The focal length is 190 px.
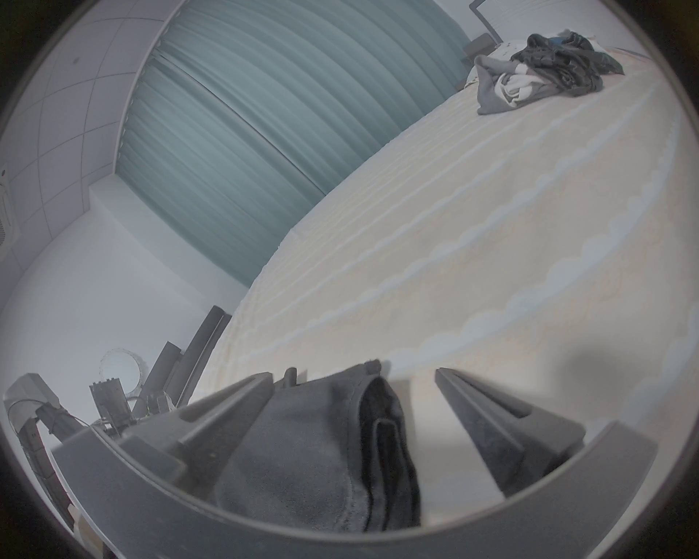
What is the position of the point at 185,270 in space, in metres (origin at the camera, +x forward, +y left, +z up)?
(1.774, 1.906, 0.119)

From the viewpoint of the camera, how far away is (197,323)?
1.79 metres

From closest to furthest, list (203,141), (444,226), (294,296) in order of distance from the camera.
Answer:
1. (444,226)
2. (294,296)
3. (203,141)

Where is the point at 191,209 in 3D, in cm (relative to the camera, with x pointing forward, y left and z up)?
(159.2, 170.5, 76.7)

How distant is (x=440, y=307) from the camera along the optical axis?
0.397 ft

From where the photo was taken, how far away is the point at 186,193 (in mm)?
1474

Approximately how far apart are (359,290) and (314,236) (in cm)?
41.3

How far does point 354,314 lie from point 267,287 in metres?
0.49

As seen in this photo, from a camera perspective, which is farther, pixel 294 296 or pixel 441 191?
pixel 294 296

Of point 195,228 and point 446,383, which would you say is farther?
point 195,228

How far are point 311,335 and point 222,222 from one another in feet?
6.74

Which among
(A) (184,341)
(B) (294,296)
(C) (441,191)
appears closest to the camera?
(C) (441,191)

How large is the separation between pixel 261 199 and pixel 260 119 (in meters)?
0.69

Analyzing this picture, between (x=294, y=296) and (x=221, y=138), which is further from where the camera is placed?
(x=221, y=138)

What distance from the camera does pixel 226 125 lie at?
1102 millimetres

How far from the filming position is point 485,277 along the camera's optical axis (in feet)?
0.35

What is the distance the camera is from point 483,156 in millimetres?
187

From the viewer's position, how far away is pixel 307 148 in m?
1.26

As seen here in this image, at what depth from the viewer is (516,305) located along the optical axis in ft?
0.27

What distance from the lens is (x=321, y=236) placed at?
49.9 cm

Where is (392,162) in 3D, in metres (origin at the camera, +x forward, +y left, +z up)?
(0.501, -0.131, 0.352)

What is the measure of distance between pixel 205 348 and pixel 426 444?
234.4cm

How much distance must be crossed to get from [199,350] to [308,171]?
2080mm
